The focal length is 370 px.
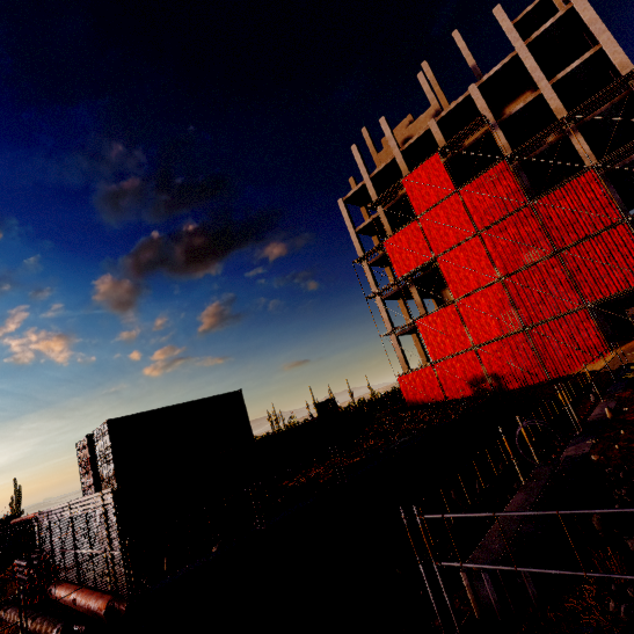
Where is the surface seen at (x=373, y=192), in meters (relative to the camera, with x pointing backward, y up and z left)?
(-37.26, 12.70, -5.87)

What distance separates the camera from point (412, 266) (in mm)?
32485

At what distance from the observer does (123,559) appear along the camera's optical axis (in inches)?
372

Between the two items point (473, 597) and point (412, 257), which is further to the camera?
point (412, 257)

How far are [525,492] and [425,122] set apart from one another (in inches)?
1551

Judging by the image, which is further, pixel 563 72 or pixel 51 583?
pixel 563 72

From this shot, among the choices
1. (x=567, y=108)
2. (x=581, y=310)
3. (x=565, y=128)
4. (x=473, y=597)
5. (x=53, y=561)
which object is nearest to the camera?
(x=473, y=597)

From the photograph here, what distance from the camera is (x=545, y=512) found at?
3.39 m

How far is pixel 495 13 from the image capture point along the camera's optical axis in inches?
1114

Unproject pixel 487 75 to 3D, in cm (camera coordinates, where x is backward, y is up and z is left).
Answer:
(-2927, 1967, -1392)

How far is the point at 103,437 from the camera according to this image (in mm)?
15430

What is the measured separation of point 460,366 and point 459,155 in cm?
1814

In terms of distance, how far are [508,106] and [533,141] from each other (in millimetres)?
8516

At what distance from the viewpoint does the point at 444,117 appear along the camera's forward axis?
3237 cm

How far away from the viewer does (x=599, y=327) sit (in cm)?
2485

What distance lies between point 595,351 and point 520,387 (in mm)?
5280

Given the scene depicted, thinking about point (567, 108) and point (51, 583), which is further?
point (567, 108)

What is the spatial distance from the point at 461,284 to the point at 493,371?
713 cm

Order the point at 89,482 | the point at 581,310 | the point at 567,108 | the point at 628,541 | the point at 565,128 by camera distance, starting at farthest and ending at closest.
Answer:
the point at 567,108 > the point at 565,128 > the point at 581,310 > the point at 89,482 > the point at 628,541

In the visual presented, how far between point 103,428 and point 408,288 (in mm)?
28684

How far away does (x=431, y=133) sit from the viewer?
33998mm

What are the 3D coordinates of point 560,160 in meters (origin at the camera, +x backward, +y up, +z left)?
(-29.31, 12.78, -19.87)

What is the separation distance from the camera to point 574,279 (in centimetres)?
2572
